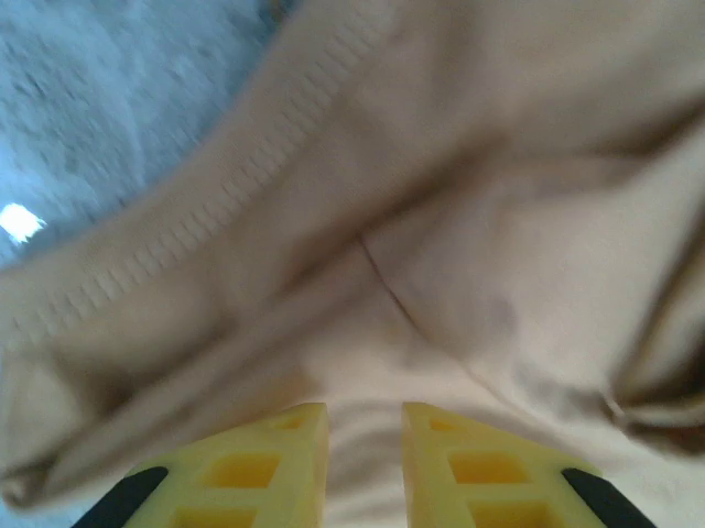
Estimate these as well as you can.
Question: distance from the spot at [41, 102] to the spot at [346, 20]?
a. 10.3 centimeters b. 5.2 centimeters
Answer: b.

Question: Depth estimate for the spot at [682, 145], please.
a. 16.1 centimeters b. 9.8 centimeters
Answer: b.

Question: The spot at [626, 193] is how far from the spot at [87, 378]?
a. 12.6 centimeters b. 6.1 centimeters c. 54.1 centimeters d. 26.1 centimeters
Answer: a.

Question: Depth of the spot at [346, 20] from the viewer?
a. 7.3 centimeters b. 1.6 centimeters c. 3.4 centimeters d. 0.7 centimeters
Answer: a.

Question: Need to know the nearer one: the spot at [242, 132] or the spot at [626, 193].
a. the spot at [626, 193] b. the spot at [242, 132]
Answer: b.

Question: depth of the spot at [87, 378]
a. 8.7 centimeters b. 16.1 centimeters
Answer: a.

